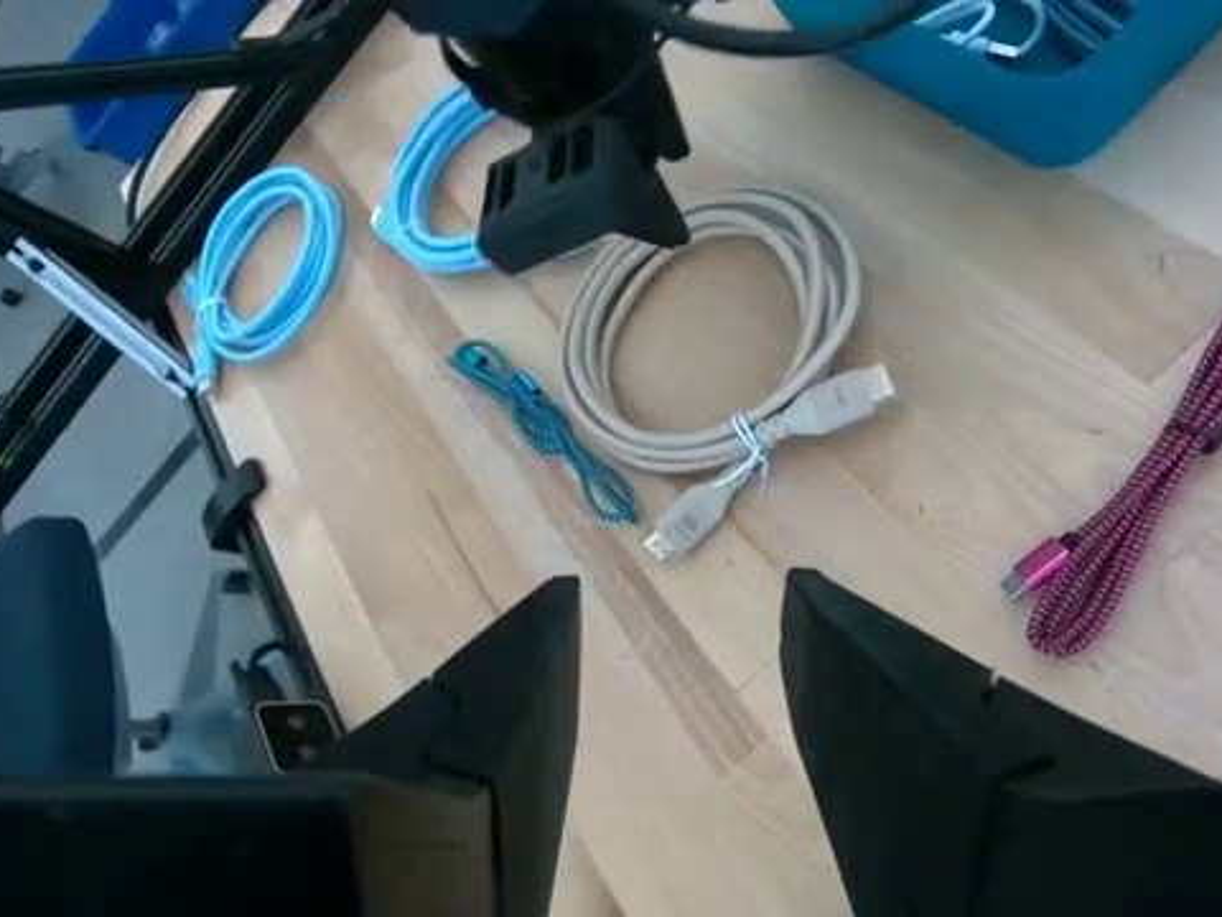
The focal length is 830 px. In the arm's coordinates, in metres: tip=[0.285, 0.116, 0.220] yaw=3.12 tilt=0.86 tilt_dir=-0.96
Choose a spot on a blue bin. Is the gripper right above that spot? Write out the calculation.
Blue bin: pixel (1047, 105)
Spot straight below the gripper: (999, 677)
Offset right in the picture: about 0.048 m
Offset up in the picture: about 0.185 m
Picture right, in the arm's axes = (cos(yaw), sin(yaw)) = (cos(3.12), sin(3.12)) = (-1.000, 0.022)
Picture up, in the arm's axes = (-sin(yaw), cos(yaw)) = (-0.022, -1.000)
Move = offset right * picture right + offset up * picture up = 0.048 * (-1.000, 0.022) + 0.185 * (-0.022, -1.000) = (-0.052, -0.184) m
New position = tip + move = (0.285, 0.116) + (-0.052, -0.184) = (0.233, -0.068) m
Distance to move = sqrt((-0.052)^2 + (-0.184)^2) = 0.191 m
Lined up (within 0.02 m)? 0.191 >= 0.02, so no
